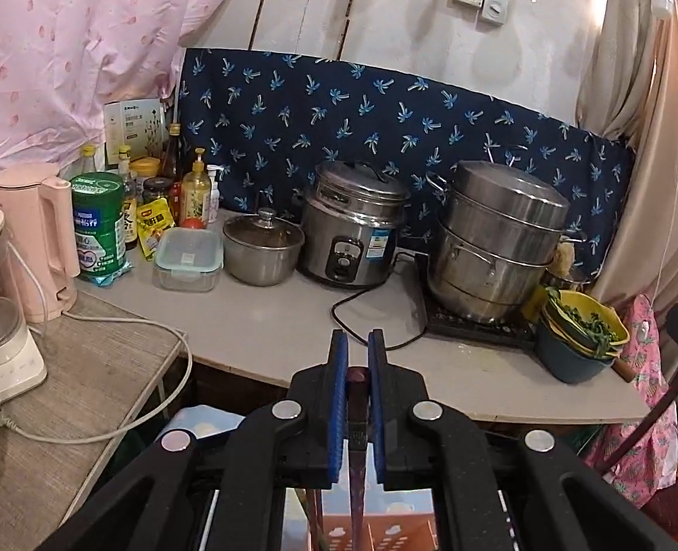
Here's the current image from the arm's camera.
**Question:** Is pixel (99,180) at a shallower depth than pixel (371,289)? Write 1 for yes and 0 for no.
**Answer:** 1

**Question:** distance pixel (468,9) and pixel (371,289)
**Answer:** 89 cm.

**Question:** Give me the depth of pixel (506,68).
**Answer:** 90 cm.

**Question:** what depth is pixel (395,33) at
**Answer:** 89 cm.

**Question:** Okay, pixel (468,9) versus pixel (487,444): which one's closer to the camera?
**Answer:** Pixel (487,444).

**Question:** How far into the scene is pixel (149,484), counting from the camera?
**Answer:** 6 cm.

